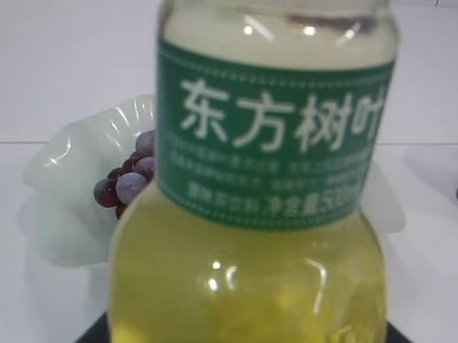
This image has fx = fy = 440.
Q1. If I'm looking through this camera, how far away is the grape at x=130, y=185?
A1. 24.4 centimeters.

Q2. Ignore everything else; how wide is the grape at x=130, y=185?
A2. 1.7 centimeters.

